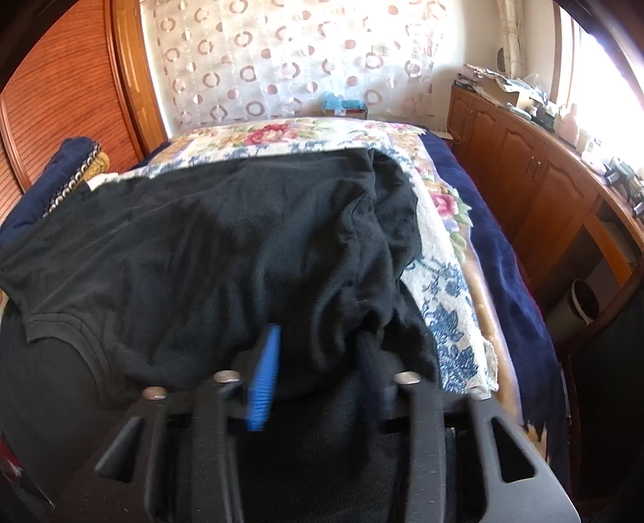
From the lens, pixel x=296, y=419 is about 9.8cm away.
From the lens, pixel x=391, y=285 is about 12.5cm away.
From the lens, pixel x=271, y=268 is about 13.2cm away.
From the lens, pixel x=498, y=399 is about 27.7cm away.
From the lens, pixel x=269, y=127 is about 107.3cm away.
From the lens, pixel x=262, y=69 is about 137.8cm away.
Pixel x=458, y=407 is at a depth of 6.3cm.
